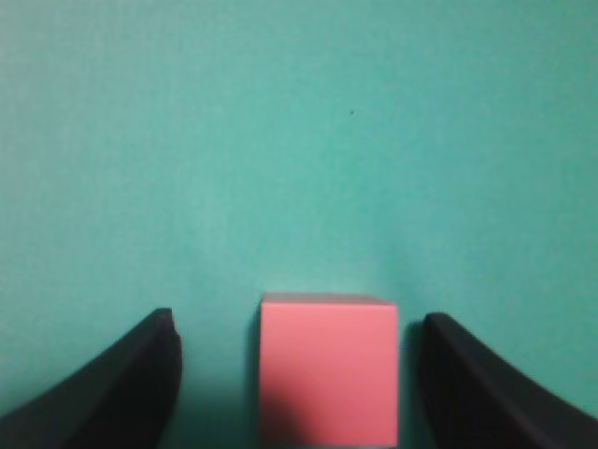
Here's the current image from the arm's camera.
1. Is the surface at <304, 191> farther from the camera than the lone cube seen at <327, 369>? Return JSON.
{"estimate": true}
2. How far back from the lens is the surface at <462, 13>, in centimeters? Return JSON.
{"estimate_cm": 14.4}
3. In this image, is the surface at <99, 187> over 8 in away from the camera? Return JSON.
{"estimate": false}
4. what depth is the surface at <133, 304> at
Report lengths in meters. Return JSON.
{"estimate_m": 0.127}
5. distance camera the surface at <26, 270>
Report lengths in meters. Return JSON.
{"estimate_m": 0.126}
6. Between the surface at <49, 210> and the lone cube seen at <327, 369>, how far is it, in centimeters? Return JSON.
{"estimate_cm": 8.8}
